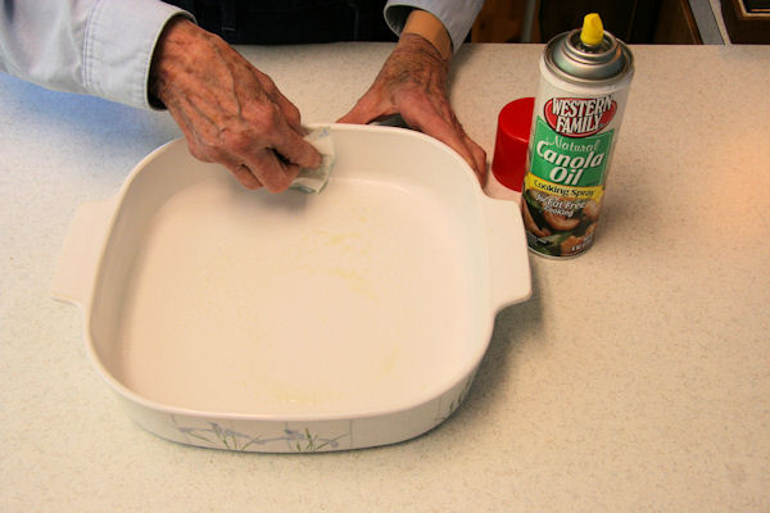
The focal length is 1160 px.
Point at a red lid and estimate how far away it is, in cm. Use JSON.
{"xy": [512, 142], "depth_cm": 84.5}
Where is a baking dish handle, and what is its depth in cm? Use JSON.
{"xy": [507, 253], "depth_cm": 75.1}
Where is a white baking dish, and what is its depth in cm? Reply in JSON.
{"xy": [297, 294], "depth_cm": 80.1}
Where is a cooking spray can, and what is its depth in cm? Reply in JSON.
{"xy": [573, 137], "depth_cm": 73.3}
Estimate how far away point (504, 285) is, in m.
0.73
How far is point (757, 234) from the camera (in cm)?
83.9
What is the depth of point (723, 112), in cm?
93.2
